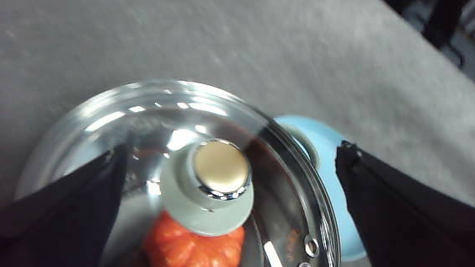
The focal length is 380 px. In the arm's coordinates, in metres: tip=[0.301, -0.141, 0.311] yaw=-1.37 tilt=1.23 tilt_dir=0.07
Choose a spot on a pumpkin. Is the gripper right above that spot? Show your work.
Pumpkin: pixel (194, 253)
Spot straight below the gripper: below the picture
Error right in the picture ≈ 0.031 m
Error up in the picture ≈ 0.044 m
Picture right, in the arm's axes = (cos(yaw), sin(yaw)) = (cos(-1.37), sin(-1.37)) = (0.199, -0.980)
Picture up, in the arm's axes = (-sin(yaw), cos(yaw)) = (0.980, 0.199)
Move = error right × picture right + error up × picture up = 0.031 × (0.199, -0.980) + 0.044 × (0.980, 0.199) = (0.049, -0.022) m
Target = tip + move = (0.301, -0.141) + (0.049, -0.022) = (0.350, -0.163) m
Distance to move = √(0.049² + (-0.022)²) = 0.054 m
Lined up (within 0.02 m)? 0.054 ≥ 0.02, so no
